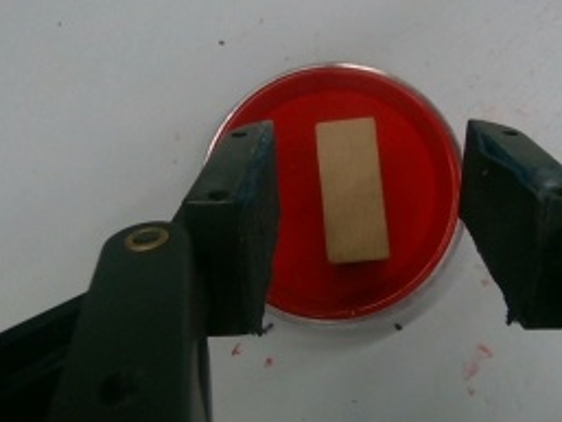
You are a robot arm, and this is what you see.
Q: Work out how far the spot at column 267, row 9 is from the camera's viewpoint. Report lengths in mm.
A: 168 mm
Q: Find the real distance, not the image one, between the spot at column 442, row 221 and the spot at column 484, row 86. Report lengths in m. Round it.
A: 0.05 m
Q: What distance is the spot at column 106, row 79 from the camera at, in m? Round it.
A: 0.17 m
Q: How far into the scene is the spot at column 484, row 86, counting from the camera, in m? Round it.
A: 0.15 m
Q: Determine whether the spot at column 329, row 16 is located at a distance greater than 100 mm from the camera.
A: yes
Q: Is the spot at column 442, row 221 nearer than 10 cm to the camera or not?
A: no
